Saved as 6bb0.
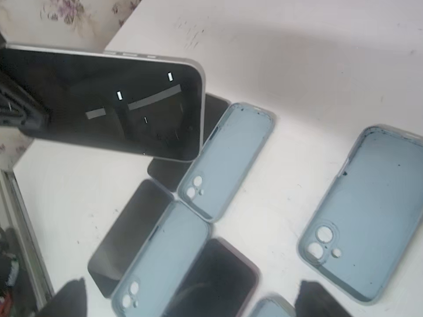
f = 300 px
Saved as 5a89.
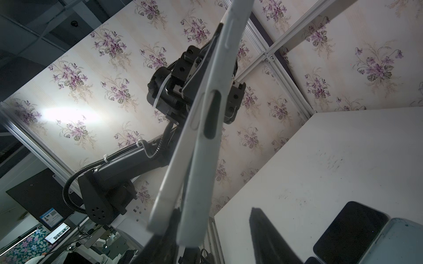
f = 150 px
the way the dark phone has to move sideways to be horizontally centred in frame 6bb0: right.
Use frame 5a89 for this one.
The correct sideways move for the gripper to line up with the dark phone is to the right.
